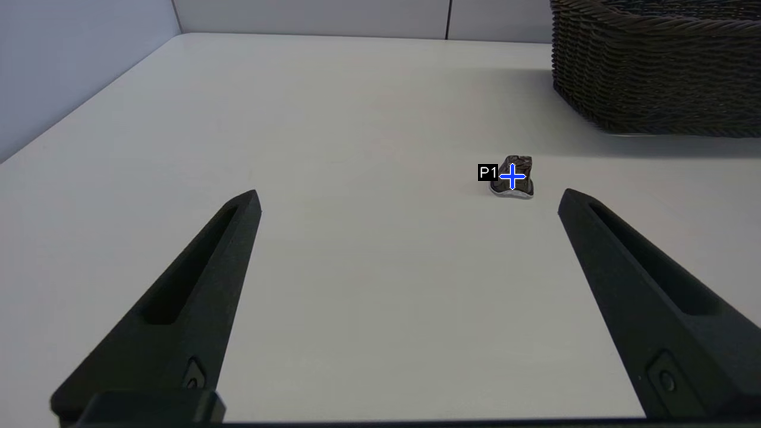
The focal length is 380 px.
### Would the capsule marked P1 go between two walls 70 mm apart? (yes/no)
Yes

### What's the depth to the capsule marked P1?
294 mm

